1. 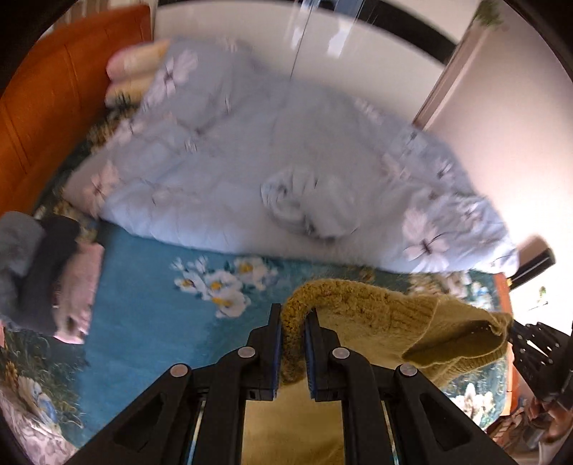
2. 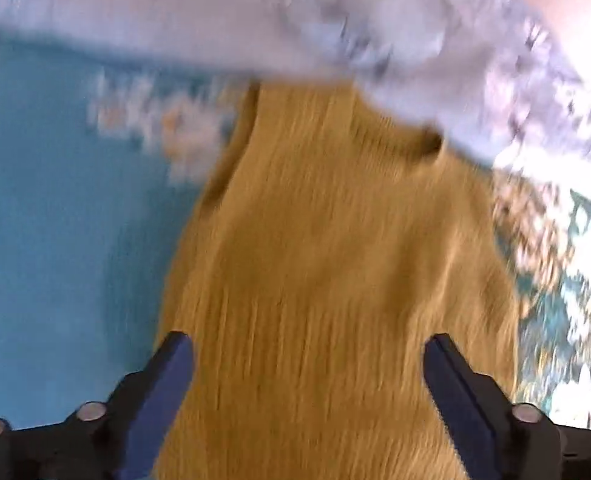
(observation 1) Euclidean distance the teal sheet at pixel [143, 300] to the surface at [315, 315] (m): 0.466
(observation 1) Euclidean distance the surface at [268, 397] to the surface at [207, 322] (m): 0.412
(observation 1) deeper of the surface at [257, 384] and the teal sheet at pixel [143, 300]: teal sheet at pixel [143, 300]
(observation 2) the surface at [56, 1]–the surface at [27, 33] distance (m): 0.058
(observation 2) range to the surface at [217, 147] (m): 0.374
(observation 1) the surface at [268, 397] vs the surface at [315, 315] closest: surface at [268, 397]
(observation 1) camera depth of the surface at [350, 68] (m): 1.011
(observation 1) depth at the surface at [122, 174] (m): 0.461
